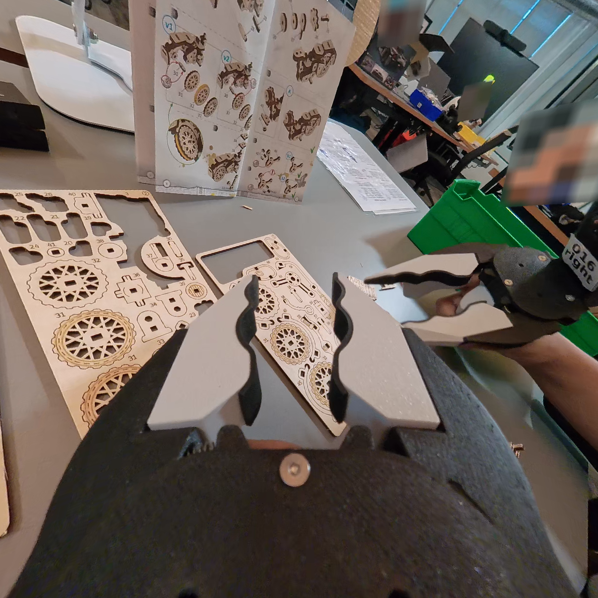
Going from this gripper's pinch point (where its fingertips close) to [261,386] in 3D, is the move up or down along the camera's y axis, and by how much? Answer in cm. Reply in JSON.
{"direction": "down", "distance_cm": 7.2}

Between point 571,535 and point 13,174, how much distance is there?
52.6cm

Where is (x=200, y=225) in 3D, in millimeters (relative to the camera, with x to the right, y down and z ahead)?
(-84, -62, 213)

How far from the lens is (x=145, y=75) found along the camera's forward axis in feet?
0.561

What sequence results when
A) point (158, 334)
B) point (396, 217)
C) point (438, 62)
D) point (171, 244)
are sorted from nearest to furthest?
point (158, 334) < point (171, 244) < point (396, 217) < point (438, 62)

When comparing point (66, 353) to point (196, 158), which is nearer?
point (66, 353)

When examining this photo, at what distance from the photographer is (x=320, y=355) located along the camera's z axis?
199 mm

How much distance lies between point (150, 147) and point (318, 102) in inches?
6.51

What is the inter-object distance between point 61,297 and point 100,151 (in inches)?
5.62

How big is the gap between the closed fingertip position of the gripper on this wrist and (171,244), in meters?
0.103

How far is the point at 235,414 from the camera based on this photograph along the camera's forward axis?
68 millimetres

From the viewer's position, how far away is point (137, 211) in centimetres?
19.0

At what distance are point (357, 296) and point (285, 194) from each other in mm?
222

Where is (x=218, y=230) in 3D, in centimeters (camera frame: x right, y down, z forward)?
(-7.0, -6.0, 22.0)

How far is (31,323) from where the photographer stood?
12.3cm

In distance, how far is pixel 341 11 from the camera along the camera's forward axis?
0.232 meters

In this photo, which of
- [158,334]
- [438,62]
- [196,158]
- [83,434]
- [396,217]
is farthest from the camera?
[438,62]

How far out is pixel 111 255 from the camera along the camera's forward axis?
15.9 cm

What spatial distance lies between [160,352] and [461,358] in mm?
333

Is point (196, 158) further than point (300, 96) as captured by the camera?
No

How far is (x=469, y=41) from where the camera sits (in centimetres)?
440.5

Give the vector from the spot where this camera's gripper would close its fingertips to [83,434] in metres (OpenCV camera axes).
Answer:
(-0.095, 0.074, -0.043)

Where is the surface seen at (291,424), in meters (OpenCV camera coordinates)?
(-0.005, 0.080, 0.160)

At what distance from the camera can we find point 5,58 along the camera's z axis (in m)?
0.215

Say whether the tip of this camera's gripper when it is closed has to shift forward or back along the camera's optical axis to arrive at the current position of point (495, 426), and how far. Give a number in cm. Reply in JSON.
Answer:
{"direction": "back", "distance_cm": 9.1}

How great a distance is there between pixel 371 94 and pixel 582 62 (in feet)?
18.322

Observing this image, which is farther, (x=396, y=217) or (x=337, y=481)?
(x=396, y=217)
